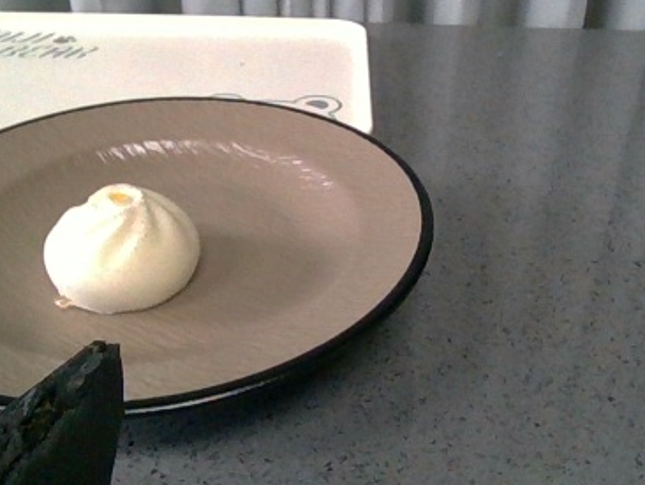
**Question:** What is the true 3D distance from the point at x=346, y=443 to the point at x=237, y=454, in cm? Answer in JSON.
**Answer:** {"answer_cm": 3.8}

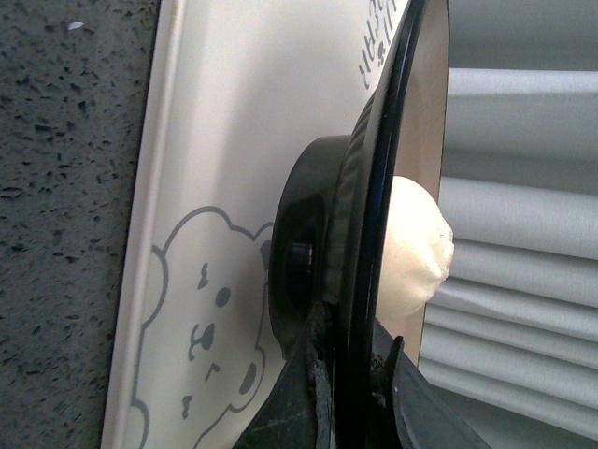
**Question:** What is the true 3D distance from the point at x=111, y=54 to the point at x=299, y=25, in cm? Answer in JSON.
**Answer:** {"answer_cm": 11.3}

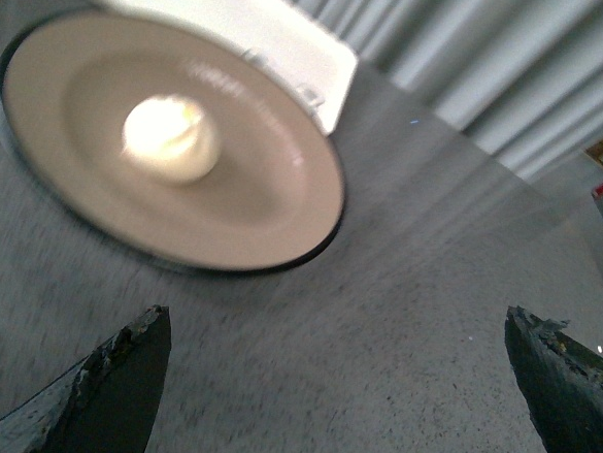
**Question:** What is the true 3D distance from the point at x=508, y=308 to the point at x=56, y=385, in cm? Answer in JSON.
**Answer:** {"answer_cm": 45.5}

